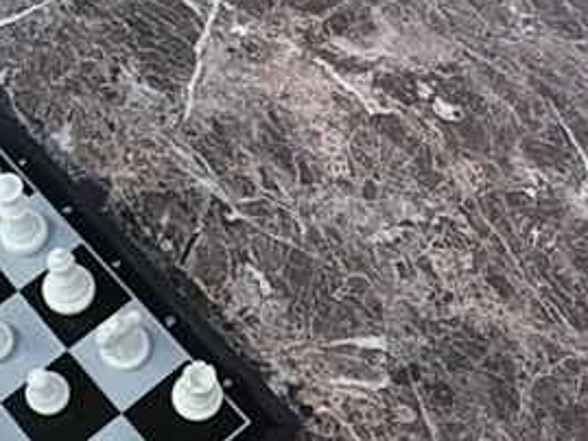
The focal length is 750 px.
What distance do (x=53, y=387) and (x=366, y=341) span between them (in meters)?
0.124

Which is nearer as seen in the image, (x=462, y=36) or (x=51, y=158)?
(x=51, y=158)

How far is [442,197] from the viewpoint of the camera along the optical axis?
338 millimetres

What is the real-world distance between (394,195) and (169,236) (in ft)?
0.334

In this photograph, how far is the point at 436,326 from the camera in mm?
307

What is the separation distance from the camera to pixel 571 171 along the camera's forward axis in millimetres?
356

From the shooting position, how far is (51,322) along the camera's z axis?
26.7cm

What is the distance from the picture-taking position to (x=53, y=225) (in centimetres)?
28.6

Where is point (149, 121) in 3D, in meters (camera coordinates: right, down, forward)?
(-0.065, -0.046, 0.337)

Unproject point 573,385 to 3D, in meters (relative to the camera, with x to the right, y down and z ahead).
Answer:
(0.121, 0.067, 0.302)

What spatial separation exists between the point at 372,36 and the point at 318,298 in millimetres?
150

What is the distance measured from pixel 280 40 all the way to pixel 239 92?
4.1 centimetres

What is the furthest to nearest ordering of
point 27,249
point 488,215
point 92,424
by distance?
point 488,215 > point 27,249 > point 92,424

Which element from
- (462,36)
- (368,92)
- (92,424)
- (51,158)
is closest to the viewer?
(92,424)

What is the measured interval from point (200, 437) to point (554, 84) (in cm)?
26.1

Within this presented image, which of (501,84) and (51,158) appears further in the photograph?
(501,84)

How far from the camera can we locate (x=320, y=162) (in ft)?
1.108

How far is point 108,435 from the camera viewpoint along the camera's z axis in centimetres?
25.0

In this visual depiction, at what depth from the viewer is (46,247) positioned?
11.08 inches

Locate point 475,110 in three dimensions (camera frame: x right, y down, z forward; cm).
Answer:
(9.1, -5.5, 36.5)

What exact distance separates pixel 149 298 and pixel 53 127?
10.5 cm

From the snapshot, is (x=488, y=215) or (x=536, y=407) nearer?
(x=536, y=407)

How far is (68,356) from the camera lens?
261 millimetres
